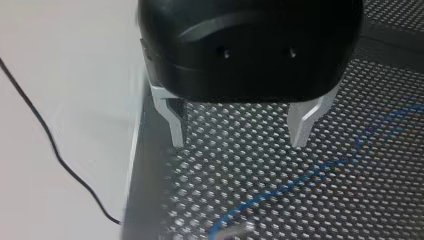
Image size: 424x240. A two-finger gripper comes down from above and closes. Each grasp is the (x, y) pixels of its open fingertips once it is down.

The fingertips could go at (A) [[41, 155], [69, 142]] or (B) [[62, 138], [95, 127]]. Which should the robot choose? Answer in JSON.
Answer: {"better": "A", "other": "misses"}

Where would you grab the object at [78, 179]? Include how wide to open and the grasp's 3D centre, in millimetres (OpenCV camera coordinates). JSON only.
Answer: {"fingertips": [[45, 161], [71, 148]], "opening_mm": 32, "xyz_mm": [-191, 31, 372]}

